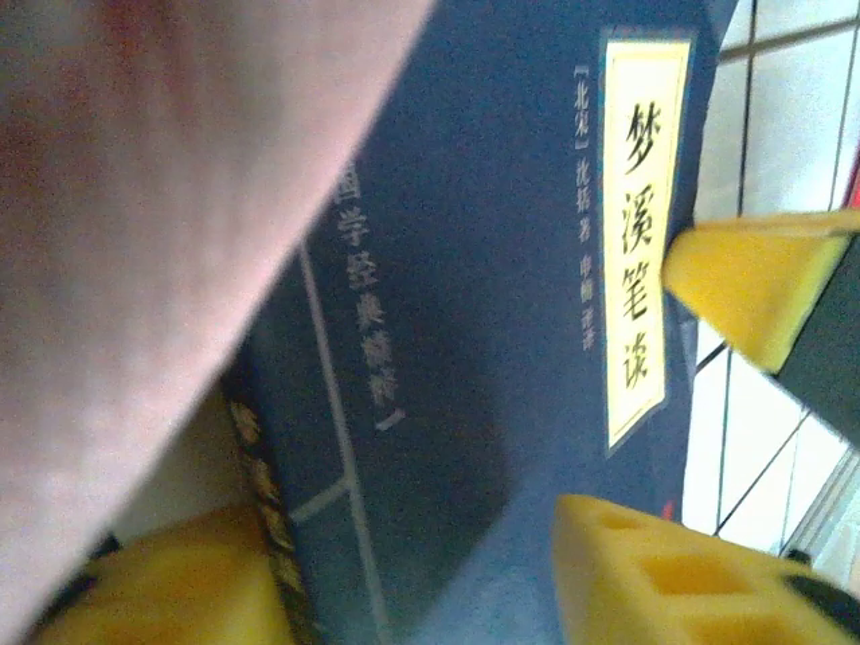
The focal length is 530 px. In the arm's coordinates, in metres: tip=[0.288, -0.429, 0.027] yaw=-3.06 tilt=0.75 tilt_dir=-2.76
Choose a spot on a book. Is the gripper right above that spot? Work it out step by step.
Book: pixel (511, 269)
Going straight down, the gripper lands at: (435, 519)
Error right in the image ≈ 0.018 m
Error up in the image ≈ 0.043 m
Image right, in the arm's axes = (cos(yaw), sin(yaw)) = (cos(-3.06), sin(-3.06)) = (-0.997, -0.082)
Image up, in the arm's axes = (-sin(yaw), cos(yaw)) = (0.082, -0.997)
Move = error right * image right + error up * image up = 0.018 * (-0.997, -0.082) + 0.043 * (0.082, -0.997) = (-0.014, -0.044) m
New position = tip + move = (0.288, -0.429) + (-0.014, -0.044) = (0.274, -0.473) m
Length of the move = sqrt((-0.014)^2 + (-0.044)^2) = 0.046 m
Lined up (within 0.02 m)? 0.046 >= 0.02, so no
